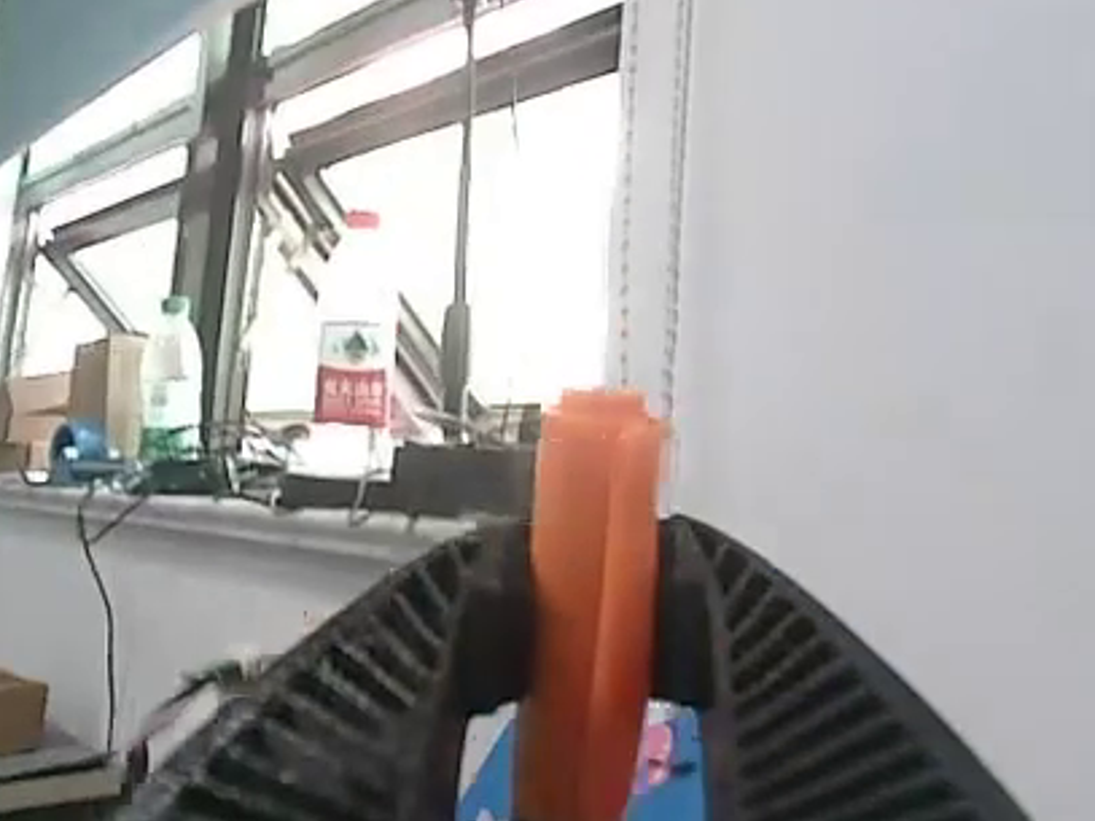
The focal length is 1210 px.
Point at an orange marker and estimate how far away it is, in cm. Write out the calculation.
Position in the image: (598, 472)
Edges: (535, 670), (647, 678)
Size in pixels = √((647 - 535)² + (678 - 670)²) = 112 px
True size ≈ 1.1 cm
Distance from the camera = focal length · true size / size in pixels = 1210 · 1.1 / 112 = 11.9 cm
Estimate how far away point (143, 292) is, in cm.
161.2
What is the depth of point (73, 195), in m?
1.904
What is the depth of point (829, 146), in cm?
63.9
